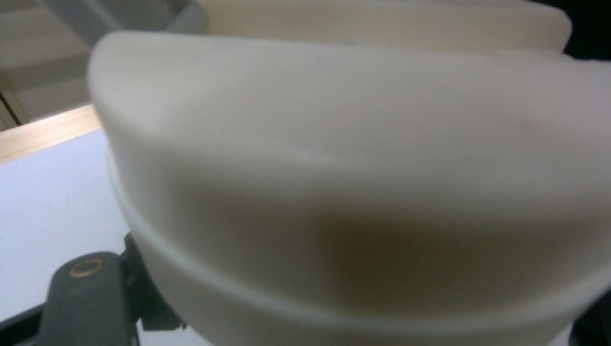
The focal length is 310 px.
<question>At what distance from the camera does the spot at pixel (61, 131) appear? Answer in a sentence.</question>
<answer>It's 283 millimetres away.</answer>
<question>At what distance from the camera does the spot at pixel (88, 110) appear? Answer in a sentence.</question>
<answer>It's 314 millimetres away.</answer>
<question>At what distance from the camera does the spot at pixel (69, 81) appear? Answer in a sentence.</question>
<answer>It's 1176 millimetres away.</answer>
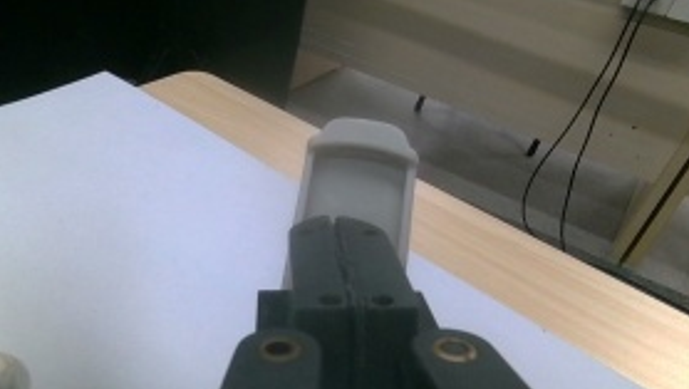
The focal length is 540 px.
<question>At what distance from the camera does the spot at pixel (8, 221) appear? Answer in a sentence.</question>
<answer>It's 295 millimetres away.</answer>
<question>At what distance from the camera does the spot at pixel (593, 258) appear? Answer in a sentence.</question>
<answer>It's 1471 millimetres away.</answer>
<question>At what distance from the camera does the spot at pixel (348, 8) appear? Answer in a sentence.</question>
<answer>It's 1521 millimetres away.</answer>
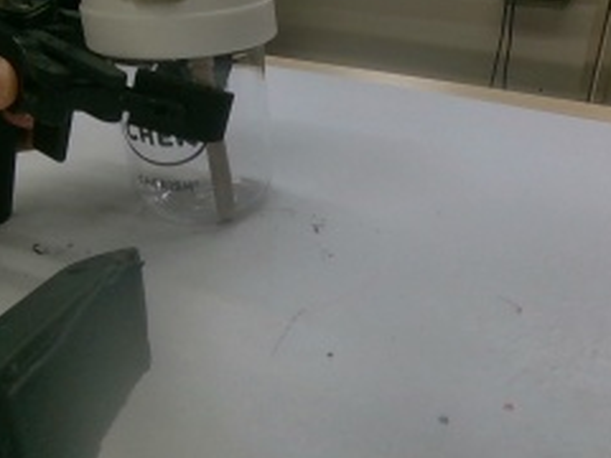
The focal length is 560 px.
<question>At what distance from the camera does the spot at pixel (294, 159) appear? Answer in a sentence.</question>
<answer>It's 351 millimetres away.</answer>
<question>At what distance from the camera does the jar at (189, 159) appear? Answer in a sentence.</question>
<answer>It's 258 millimetres away.</answer>
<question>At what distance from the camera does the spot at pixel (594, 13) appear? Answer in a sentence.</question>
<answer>It's 1309 millimetres away.</answer>
